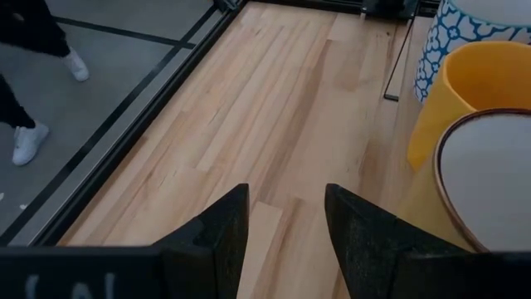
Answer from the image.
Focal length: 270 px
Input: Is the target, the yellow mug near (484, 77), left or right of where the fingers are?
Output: right
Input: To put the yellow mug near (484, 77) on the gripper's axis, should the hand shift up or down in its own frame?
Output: up
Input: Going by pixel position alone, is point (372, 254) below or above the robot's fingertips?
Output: below
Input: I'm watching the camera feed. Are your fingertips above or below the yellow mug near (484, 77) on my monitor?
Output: below
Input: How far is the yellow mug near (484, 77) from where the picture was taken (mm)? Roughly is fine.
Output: 210 mm
